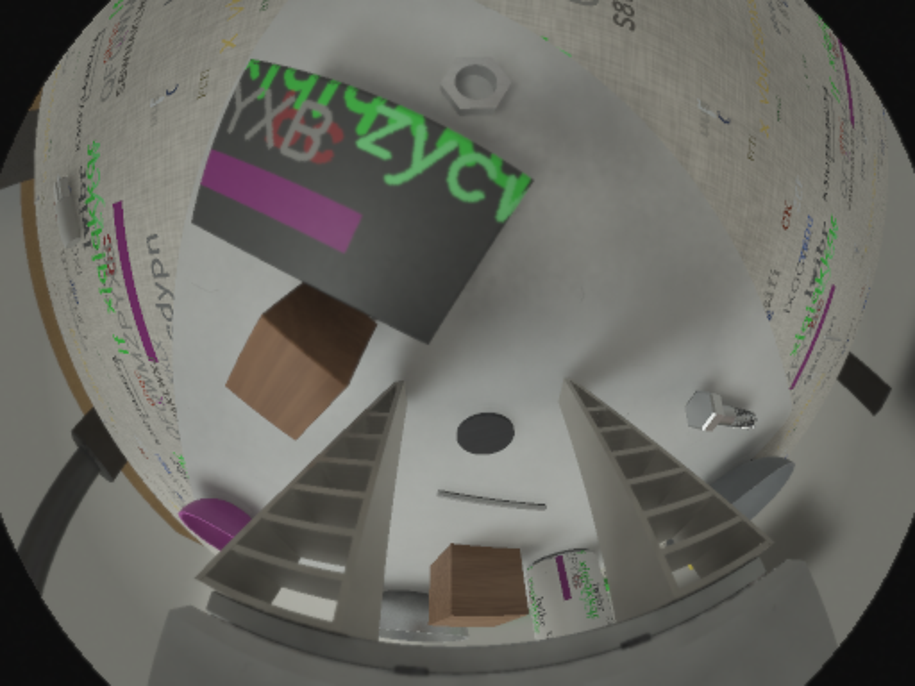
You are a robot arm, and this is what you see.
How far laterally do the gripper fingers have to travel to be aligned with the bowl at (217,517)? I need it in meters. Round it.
0.18 m to the left

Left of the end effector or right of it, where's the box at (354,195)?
left

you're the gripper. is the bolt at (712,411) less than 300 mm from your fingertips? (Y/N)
Y

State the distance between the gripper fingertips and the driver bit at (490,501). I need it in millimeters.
76 mm

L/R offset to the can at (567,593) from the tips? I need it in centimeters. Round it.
7 cm to the right

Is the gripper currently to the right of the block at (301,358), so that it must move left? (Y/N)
Y

